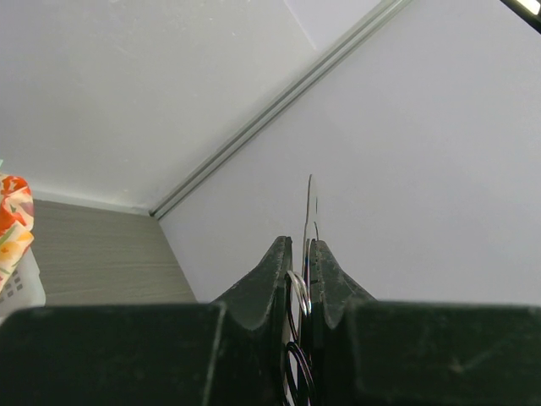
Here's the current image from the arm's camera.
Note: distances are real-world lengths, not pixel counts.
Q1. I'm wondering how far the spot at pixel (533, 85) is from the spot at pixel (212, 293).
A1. 81.6cm or so.

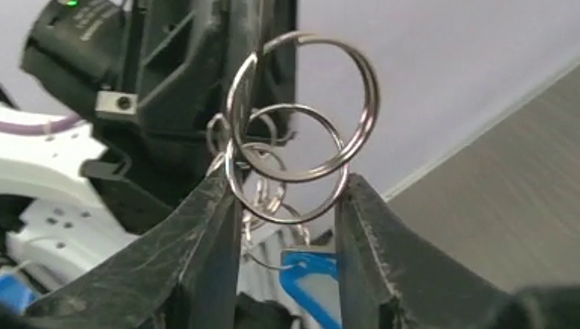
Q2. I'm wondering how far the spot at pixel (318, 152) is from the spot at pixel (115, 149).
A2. 53.2cm or so.

